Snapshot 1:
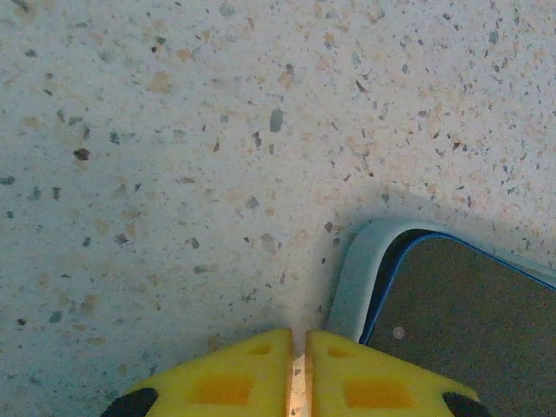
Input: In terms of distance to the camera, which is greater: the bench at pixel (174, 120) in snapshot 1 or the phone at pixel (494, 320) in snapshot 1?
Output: phone
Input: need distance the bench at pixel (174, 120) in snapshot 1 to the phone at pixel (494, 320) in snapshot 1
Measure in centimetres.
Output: 11.2
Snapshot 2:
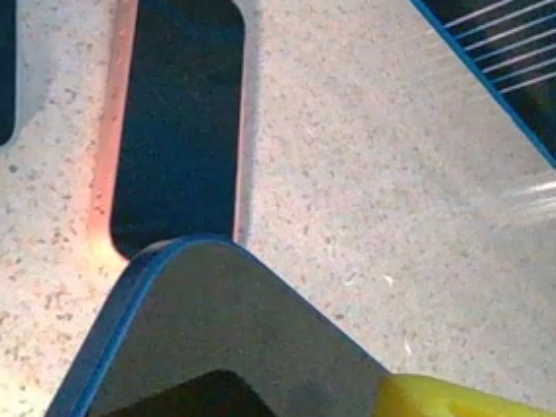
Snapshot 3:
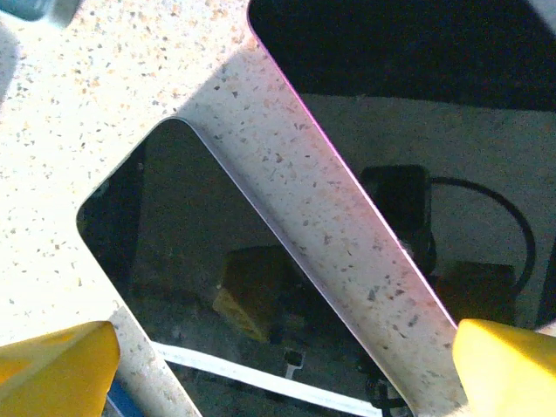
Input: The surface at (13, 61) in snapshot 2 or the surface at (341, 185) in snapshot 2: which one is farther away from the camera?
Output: surface at (341, 185) in snapshot 2
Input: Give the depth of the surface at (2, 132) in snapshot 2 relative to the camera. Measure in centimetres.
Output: 23.7
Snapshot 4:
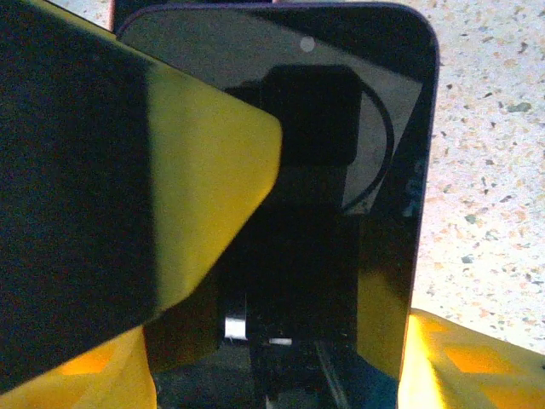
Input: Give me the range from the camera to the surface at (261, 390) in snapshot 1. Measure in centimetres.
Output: 6.4
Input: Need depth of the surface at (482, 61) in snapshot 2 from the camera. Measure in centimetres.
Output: 71.4
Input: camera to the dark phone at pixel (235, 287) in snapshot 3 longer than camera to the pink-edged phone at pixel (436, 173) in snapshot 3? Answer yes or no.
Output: yes
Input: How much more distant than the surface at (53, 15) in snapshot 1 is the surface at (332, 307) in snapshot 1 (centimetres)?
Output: 2.8
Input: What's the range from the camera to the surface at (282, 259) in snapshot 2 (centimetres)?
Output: 37.1
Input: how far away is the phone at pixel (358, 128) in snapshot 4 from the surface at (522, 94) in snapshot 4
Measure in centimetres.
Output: 9.1
